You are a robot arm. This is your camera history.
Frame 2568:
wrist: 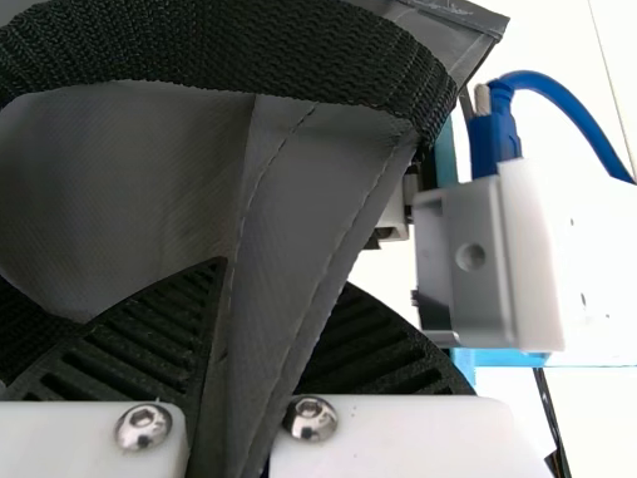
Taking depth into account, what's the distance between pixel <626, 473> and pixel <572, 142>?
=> 15.7 inches.
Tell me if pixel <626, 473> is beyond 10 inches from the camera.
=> Yes.
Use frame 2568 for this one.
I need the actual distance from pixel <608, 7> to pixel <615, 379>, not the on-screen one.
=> 18.9 inches.
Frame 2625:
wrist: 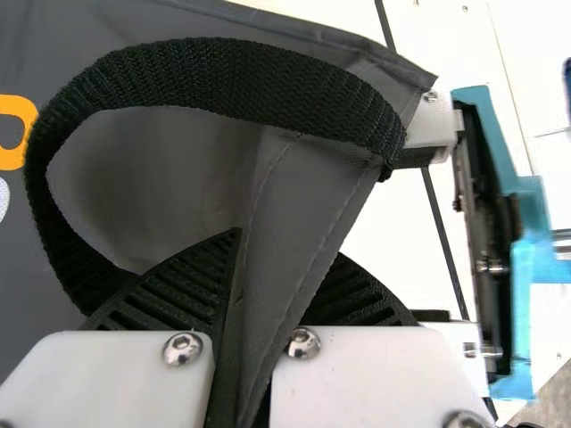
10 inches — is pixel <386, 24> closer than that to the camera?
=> No.
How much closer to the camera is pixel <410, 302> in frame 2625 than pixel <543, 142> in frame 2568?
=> 4.4 inches.
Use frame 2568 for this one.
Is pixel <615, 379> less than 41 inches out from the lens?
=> Yes.
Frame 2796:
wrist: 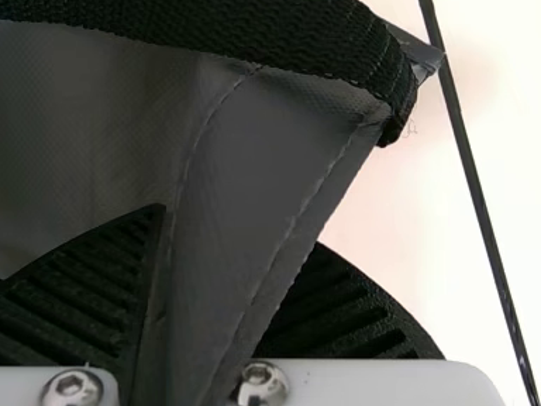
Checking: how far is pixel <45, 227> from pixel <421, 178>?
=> 12.9 inches.
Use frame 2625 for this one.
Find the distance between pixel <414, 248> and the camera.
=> 19.2 inches.
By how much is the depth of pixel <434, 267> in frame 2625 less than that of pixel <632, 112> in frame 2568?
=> 6.7 inches.
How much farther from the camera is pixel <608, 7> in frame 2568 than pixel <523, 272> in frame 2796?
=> 4.0 inches.
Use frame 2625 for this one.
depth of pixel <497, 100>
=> 24.7 inches.
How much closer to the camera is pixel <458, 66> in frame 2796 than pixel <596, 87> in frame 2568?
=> 4.9 inches.
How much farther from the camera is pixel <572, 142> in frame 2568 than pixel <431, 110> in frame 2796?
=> 4.1 inches.
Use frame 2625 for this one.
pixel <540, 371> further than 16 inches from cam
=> Yes.
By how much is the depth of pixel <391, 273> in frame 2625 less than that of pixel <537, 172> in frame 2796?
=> 4.9 inches.
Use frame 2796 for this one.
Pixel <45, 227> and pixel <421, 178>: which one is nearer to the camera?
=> Pixel <45, 227>.
